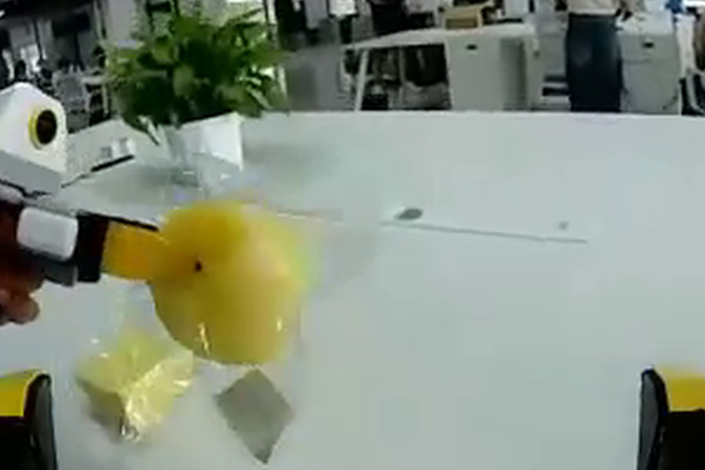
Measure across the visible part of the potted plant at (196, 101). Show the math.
Real span ≈ 26.8 cm
Opposite edges: (188, 13), (202, 156)
Span in the image = sqrt((202 - 188)^2 + (156 - 13)^2) = 144 px
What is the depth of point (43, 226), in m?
0.214
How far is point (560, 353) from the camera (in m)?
0.373
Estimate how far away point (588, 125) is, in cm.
99.3
